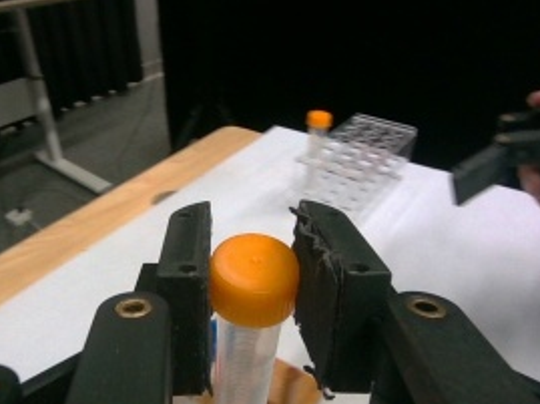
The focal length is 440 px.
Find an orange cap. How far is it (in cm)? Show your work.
Position in the image: (251, 262)
Edges: (254, 234), (254, 326)
Apparent size = 326 - 234 = 92 px
Actual size: about 2.0 cm
Depth = focal length * actual size / apparent size = 440 * 2.0 / 92 = 9.6 cm
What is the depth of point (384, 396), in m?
0.072
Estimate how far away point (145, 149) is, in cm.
204.6
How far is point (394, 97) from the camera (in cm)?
99.4
